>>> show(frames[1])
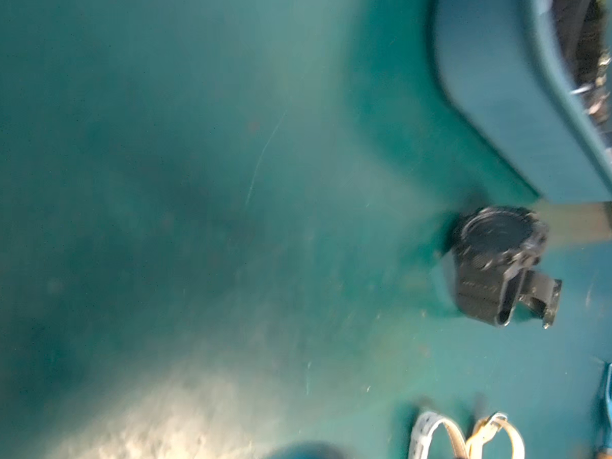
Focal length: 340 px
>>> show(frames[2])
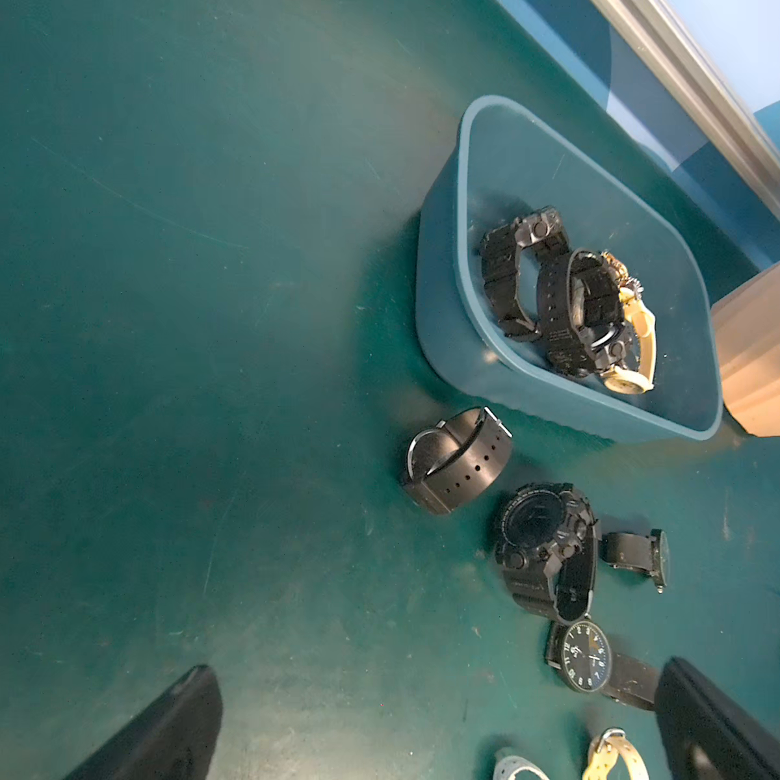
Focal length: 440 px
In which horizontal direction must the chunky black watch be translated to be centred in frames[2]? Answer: Left
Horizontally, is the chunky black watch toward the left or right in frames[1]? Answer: Right
